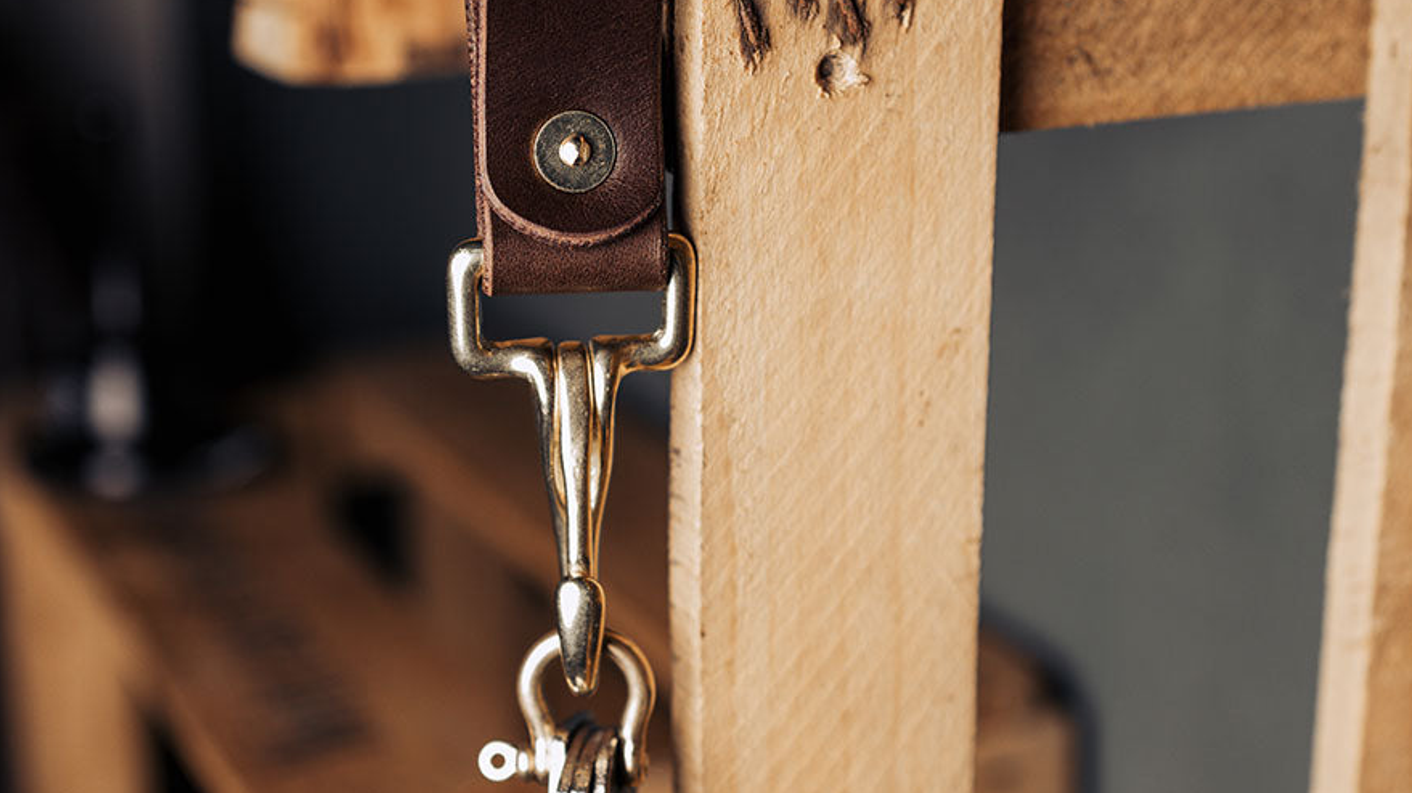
check: width of the brass key ring < 0.063 metres? Answer yes or no.
yes
